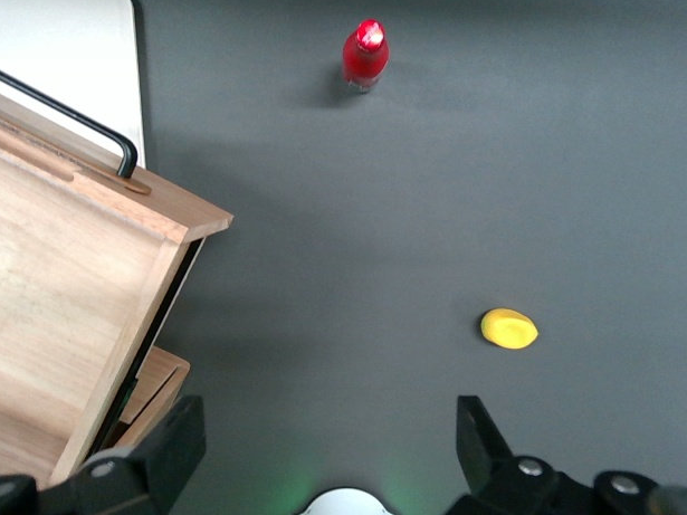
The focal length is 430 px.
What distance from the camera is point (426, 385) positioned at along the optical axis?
0.698 meters

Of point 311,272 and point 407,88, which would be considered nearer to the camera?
point 407,88

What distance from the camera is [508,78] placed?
1.959ft

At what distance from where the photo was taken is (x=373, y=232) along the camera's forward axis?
642 mm

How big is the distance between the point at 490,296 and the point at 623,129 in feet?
1.022

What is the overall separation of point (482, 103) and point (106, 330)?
552 millimetres

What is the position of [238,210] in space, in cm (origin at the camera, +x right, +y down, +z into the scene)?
(-15.3, -6.9, 63.2)

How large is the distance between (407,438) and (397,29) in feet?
2.071

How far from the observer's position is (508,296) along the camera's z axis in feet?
2.185

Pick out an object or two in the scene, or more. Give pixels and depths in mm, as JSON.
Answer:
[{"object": "red bottle", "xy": [365, 55], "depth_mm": 442}]

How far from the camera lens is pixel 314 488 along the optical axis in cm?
73.7

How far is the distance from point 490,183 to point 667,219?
0.285 meters

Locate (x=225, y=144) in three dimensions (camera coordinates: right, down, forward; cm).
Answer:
(-16.7, -16.0, 61.2)

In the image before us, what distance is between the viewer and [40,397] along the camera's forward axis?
0.454 m

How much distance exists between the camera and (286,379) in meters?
0.691

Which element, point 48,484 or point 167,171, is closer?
point 48,484

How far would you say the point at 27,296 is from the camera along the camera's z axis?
43.7 centimetres

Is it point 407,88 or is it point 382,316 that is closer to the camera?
point 407,88
